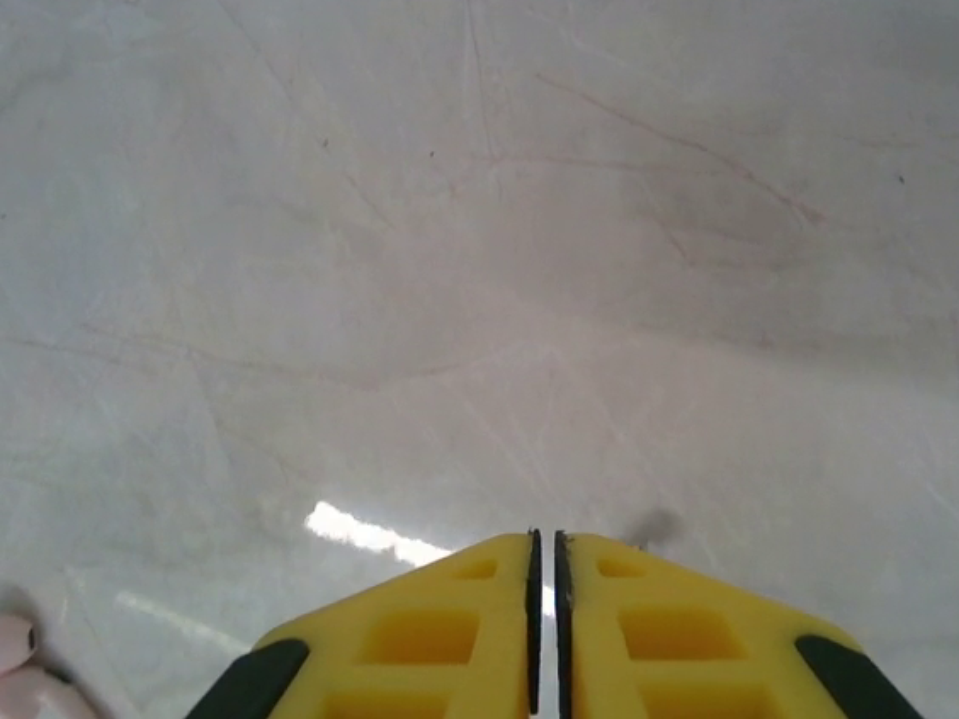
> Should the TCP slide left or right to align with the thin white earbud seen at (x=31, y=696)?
Left.
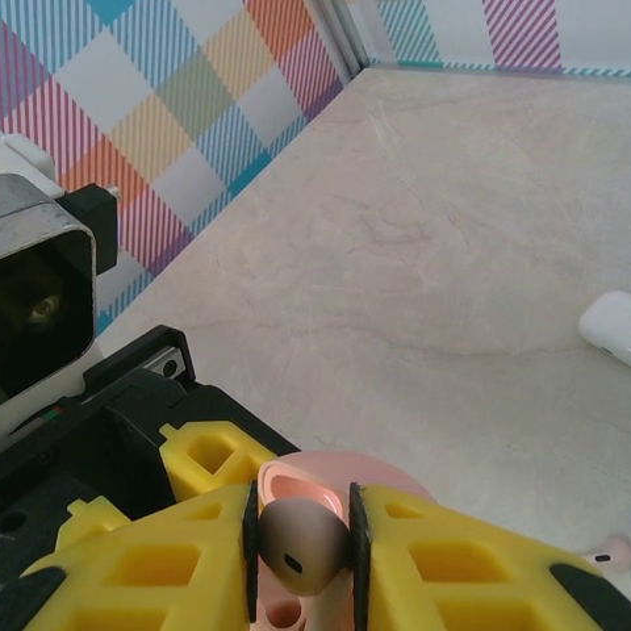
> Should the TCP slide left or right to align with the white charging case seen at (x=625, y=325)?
Right.
